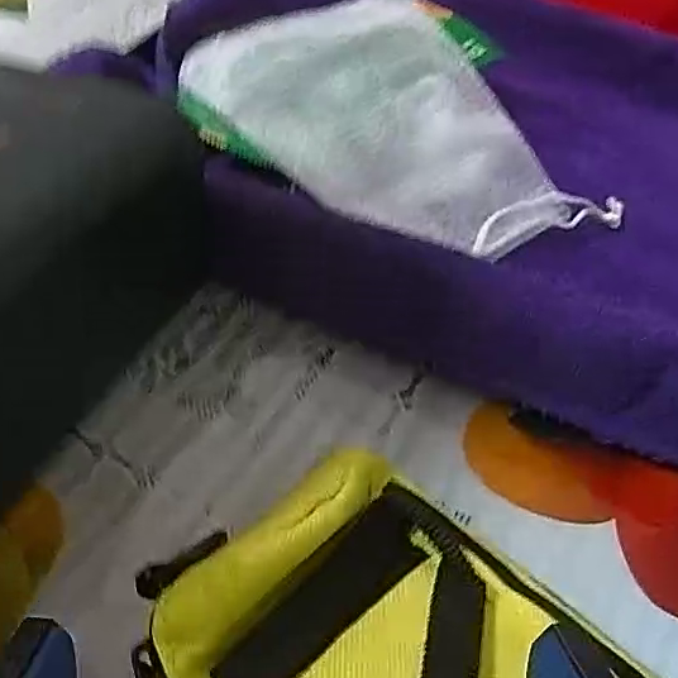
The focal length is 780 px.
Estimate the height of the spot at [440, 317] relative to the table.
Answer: 0.024 meters
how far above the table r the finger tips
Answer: 0.029 meters
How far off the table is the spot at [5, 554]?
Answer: 0.000 meters
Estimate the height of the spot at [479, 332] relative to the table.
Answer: 0.024 meters
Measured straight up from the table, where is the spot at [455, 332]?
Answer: 0.021 meters
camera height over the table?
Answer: 0.154 meters
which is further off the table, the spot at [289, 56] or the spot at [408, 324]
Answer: the spot at [289, 56]
